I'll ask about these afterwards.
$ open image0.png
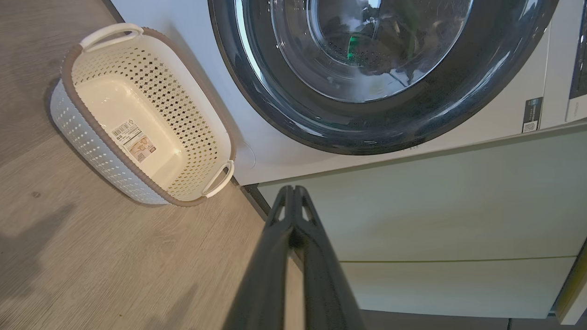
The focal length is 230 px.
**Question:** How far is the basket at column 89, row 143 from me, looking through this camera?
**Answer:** Its depth is about 33.0 cm.

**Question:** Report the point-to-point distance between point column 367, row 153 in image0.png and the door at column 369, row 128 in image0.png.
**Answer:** Somewhere around 5.0 cm.

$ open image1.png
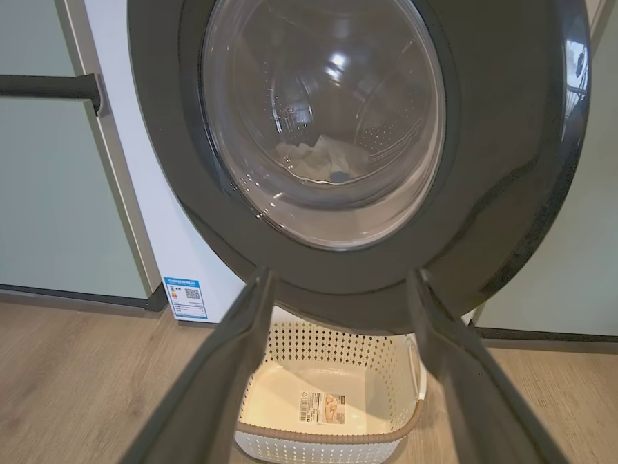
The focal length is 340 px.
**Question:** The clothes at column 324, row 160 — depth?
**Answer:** Depth: 49.5 cm.

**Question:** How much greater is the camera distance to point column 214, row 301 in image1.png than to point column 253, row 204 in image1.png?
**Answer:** By about 18.6 cm.

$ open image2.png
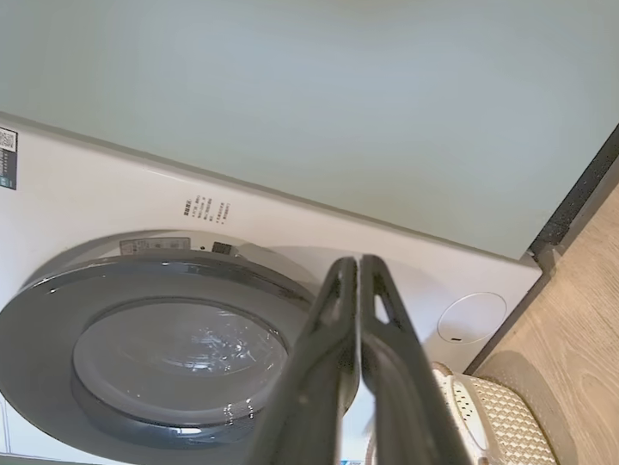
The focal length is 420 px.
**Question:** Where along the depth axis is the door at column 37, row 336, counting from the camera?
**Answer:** Its depth is about 54.5 cm.

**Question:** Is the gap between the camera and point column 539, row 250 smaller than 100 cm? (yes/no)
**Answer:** Yes.

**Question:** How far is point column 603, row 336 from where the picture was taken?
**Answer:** It's roughly 49.0 cm from the lens.

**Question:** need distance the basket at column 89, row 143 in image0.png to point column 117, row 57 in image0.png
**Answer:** That's roughly 16.6 cm.

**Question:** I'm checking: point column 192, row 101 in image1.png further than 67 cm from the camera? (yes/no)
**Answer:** No.

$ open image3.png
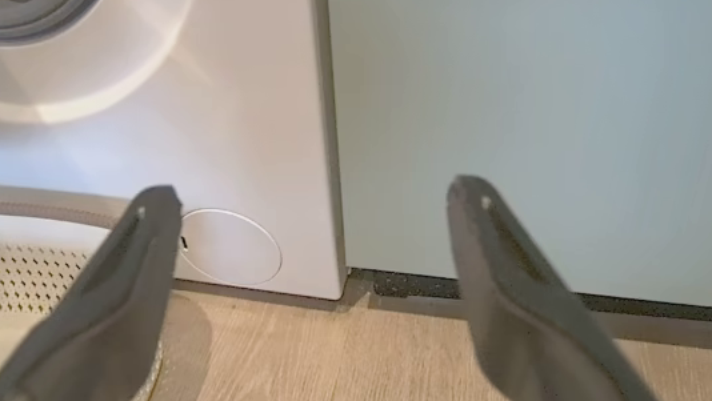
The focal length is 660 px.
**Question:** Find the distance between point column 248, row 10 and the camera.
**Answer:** Close to 45.3 cm.

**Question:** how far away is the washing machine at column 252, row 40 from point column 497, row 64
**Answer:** My estimate is 17.9 cm.

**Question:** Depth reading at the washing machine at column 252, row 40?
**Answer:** I'd say 47.1 cm.

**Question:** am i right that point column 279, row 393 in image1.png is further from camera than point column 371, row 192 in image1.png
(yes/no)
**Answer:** Yes.

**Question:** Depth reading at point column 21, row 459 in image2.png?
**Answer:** Its depth is about 75.4 cm.

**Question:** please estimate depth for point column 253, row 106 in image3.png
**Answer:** Roughly 51.4 cm.

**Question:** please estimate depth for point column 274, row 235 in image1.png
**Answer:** Roughly 46.9 cm.

